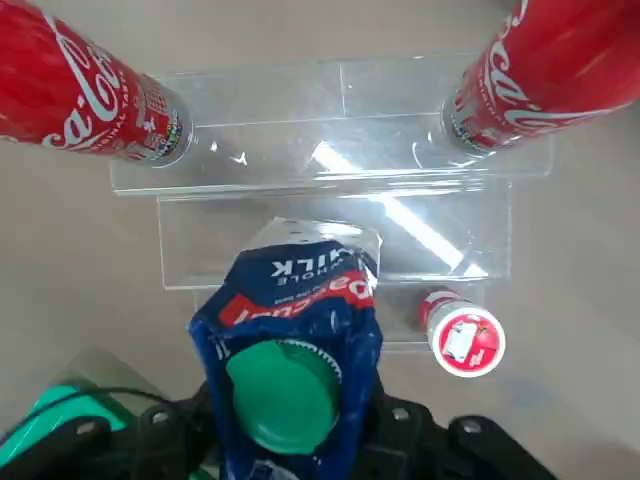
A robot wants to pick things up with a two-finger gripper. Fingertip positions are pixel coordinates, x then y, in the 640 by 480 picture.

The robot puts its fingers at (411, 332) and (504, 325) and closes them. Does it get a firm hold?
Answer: Yes

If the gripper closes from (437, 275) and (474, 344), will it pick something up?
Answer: No

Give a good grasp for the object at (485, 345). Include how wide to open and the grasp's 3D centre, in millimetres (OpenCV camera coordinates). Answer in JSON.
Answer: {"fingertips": [[421, 355], [494, 301]], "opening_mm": 76, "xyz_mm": [113, 71, 323]}

